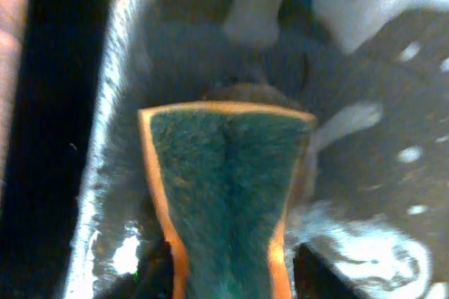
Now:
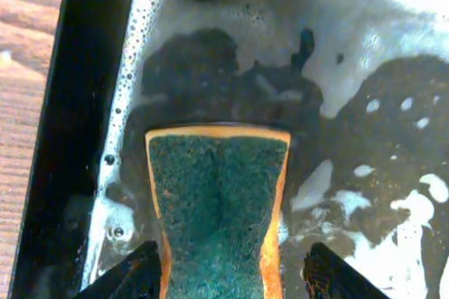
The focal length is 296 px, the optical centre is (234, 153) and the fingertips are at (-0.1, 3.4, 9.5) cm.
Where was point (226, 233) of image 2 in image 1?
[237, 223]
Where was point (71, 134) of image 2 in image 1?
[51, 106]
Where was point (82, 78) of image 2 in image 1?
[66, 45]
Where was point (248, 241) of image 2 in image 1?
[258, 232]
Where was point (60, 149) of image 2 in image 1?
[38, 123]
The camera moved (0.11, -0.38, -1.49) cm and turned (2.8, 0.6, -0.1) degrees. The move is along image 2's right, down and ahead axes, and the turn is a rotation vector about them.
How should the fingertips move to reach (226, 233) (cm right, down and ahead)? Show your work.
In image 1: (237, 223)
Lens distortion: small
Corrected for the turn = (237, 223) rotated by (-2.8, -0.6, 0.1) degrees = (234, 238)
Shift in x = 234 - 226 = 8 px, too small to triangulate
Depth: about 10.2 cm
Right of the camera = (x - centre x) * depth / focal length = (226 - 234) * 10.2 / 296 = -0.3 cm
Down from the camera = (y - centre y) * depth / focal length = (233 - 153) * 10.2 / 296 = 2.8 cm
From the fingertips = (right, down, depth) - fingertips = (-0.3, 2.8, 10.2) - (-0.1, 3.4, 9.5) = (-0.2, -0.6, 0.7) cm
Between the fingers? maybe
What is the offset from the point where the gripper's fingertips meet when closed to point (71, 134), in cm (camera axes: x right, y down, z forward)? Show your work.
In image 1: (51, 106)
Lens distortion: small
Corrected for the turn = (51, 106) rotated by (-2.8, -0.6, 0.1) degrees = (48, 120)
Shift in x = 48 - 71 = -23 px
Pixels from centre = 48 - 234 = -186 px
Depth = (focal length * move right - pixels from centre * move ahead) / shift = (296 * 0.11 - (-186) * (-1.49)) / (-23) = (32.56 - 277.14) / (-23) = -244.58 / (-23) = 10.6 cm
Right of the camera = (x - centre x) * depth / focal length = (71 - 234) * 10.6 / 296 = -5.8 cm
Down from the camera = (y - centre y) * depth / focal length = (134 - 153) * 10.6 / 296 = -0.7 cm
From the fingertips = (right, down, depth) - fingertips = (-5.8, -0.7, 10.6) - (-0.1, 3.4, 9.5) = (-5.7, -4.1, 1.1) cm
Between the fingers? no
